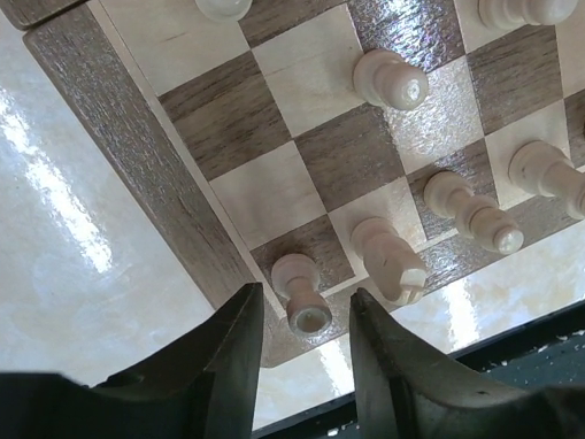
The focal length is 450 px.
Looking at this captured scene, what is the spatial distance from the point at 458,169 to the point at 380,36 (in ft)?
0.181

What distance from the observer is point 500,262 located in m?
0.214

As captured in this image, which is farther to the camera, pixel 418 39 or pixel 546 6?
pixel 418 39

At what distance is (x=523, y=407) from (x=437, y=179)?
0.129 meters

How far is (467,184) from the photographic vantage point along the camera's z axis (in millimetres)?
154

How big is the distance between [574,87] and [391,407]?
13.9cm

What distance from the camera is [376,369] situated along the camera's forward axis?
0.293 feet

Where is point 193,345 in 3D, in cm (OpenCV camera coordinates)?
(-2.1, 2.6, 9.3)

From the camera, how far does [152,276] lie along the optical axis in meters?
0.186

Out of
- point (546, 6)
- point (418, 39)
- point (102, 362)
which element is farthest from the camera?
point (102, 362)

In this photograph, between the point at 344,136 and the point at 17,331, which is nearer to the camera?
the point at 344,136

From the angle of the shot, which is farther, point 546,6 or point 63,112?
point 63,112

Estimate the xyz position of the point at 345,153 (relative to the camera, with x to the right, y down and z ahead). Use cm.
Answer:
(1.8, -2.2, 15.1)

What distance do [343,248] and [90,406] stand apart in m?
0.131

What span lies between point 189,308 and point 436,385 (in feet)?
0.470

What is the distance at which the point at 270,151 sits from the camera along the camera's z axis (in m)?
0.146

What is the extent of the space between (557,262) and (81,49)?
0.224m

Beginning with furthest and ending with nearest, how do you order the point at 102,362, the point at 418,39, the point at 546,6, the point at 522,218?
1. the point at 102,362
2. the point at 522,218
3. the point at 418,39
4. the point at 546,6

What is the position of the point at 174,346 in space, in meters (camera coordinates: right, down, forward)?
(-0.025, 0.027, 0.093)

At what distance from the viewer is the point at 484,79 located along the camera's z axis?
0.148m

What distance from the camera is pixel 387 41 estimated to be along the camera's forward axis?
5.43 inches

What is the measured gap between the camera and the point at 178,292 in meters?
0.191

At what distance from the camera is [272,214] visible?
15.5 centimetres
